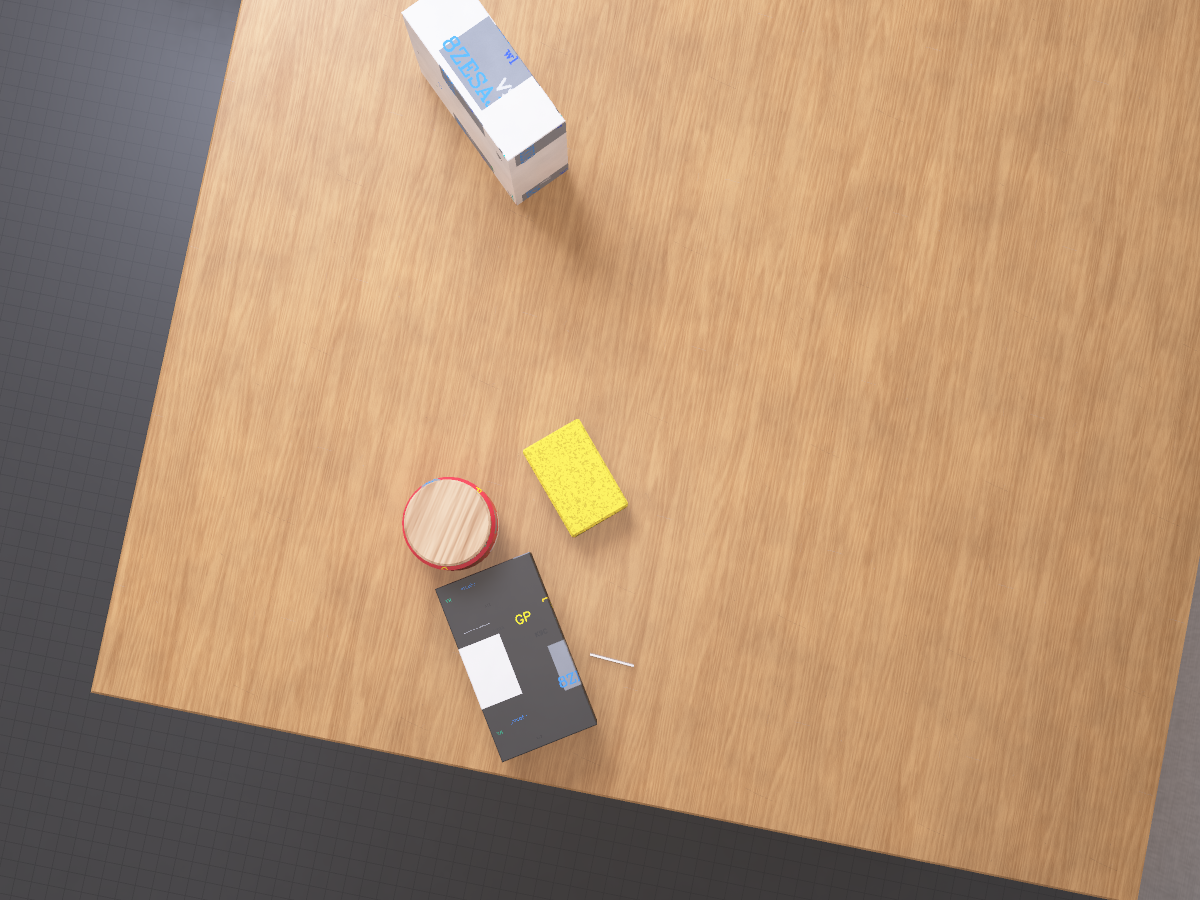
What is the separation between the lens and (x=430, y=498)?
1775mm

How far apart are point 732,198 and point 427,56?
33.0 cm

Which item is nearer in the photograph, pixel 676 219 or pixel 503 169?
pixel 503 169

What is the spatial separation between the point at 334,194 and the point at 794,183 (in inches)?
17.08

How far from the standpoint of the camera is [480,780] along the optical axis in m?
2.708

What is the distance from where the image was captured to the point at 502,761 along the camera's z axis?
1793 millimetres

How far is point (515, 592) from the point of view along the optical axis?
5.916 feet

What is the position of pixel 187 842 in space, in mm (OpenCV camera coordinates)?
(-555, 528, 2701)

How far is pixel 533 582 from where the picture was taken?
1.804 metres

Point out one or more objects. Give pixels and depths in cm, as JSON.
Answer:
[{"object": "jar", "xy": [450, 524], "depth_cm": 177.4}, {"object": "sponge", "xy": [575, 478], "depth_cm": 184.3}]

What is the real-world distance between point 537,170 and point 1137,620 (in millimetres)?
694

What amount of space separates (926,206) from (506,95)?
43.9cm

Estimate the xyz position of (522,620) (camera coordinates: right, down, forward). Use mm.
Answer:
(-70, 153, 1802)

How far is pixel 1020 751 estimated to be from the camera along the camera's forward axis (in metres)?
1.858

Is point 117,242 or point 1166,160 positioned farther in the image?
point 117,242

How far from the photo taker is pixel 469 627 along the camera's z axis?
70.91 inches

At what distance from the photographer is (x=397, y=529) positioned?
1.870 meters
